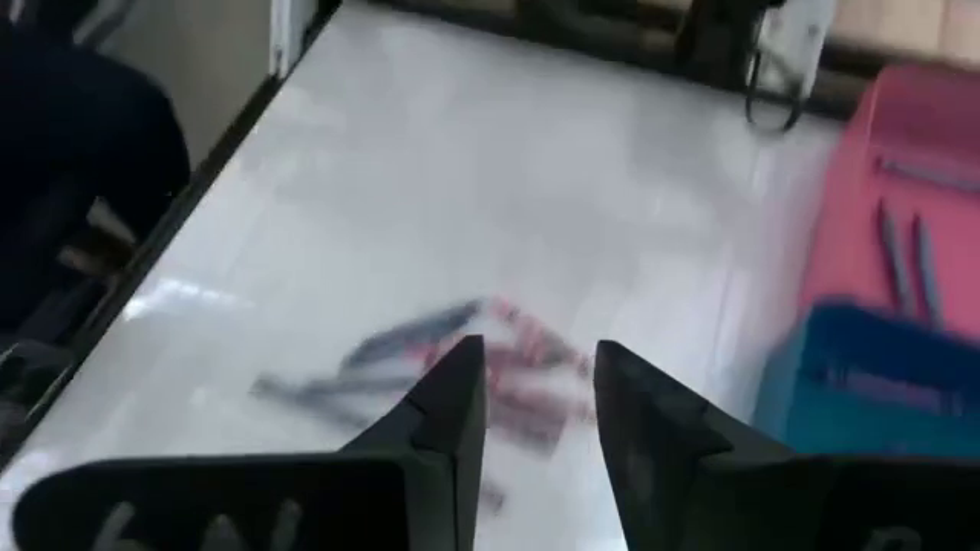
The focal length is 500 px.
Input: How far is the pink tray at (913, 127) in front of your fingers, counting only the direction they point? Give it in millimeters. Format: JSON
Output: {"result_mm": 288}
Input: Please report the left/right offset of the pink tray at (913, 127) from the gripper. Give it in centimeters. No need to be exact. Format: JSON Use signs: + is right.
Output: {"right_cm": 30}
